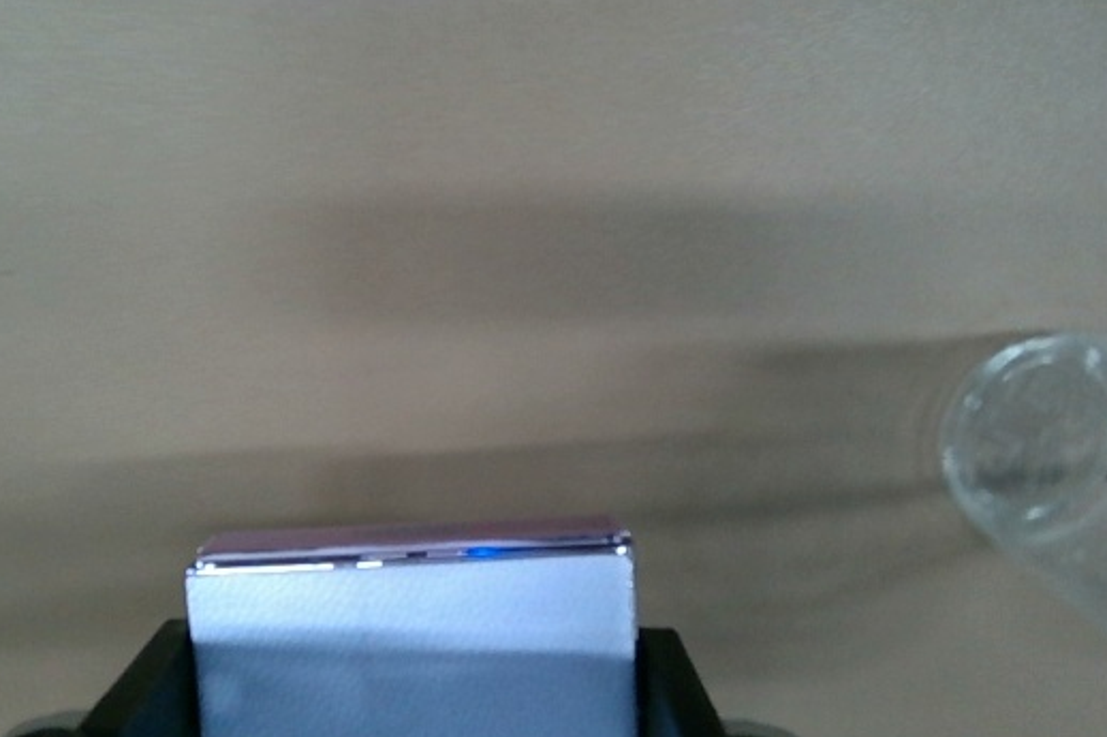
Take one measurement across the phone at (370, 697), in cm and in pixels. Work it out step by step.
Actual span ~ 7.2 cm
Edge pixels: (201, 703), (632, 689)
Span in the image = sqrt((632 - 201)**2 + (703 - 689)**2) = 431 px
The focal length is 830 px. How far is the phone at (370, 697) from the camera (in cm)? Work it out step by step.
Distance from the camera = focal length * actual span / span in the image = 830 * 7.2 / 431 = 13.9 cm
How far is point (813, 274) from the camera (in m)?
0.218
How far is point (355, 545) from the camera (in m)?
0.139
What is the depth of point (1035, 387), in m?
0.236
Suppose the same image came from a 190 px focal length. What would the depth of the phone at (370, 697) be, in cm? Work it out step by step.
Distance from the camera = focal length * actual span / span in the image = 190 * 7.2 / 431 = 3.2 cm
